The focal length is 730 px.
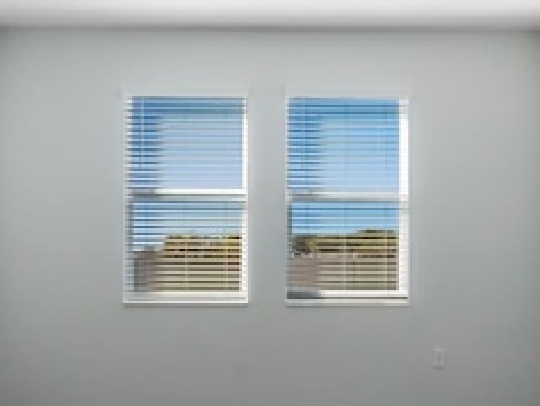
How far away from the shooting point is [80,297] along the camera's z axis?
15.5 feet

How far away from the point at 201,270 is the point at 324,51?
1.66 meters

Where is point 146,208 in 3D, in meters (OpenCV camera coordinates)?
(-0.82, 0.05, 4.88)

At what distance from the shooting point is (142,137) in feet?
16.1

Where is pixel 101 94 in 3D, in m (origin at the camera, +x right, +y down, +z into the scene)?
(-1.11, -0.70, 4.86)

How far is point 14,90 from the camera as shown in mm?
4855

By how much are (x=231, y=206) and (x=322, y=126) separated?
31.7 inches

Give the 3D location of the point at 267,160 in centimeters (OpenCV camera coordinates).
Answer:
(-2, -27, 486)

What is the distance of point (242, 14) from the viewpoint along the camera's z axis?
4.59m

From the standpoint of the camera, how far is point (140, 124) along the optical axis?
16.1ft

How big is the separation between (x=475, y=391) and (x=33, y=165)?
325cm

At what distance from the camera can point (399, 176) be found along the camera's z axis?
493cm

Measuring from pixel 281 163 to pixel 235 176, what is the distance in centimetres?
32

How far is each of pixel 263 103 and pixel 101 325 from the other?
1.79 metres

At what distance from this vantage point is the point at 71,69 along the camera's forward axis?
4.86 metres

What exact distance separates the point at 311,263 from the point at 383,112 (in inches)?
44.0

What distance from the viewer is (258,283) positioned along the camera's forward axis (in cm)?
479

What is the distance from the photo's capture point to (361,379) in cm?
473
